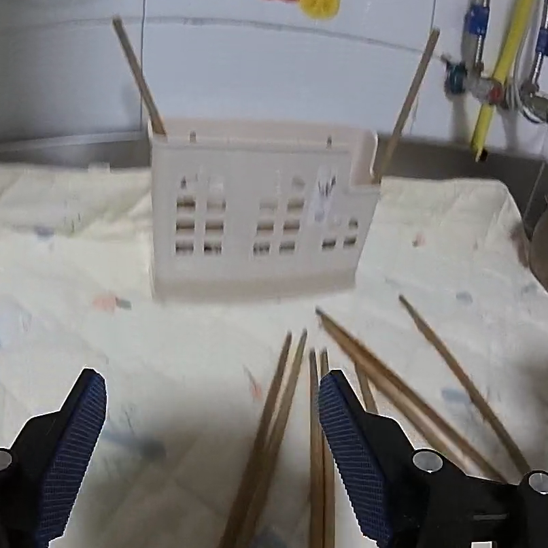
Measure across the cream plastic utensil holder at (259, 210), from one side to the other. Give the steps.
True span ≈ 15.1 cm
Edges: (263, 297), (265, 121)
Span in the image = √((265 − 263)² + (297 − 121)²) = 176 px
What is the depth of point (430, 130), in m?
0.470
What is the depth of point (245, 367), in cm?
30.0
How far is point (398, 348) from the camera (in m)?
0.321
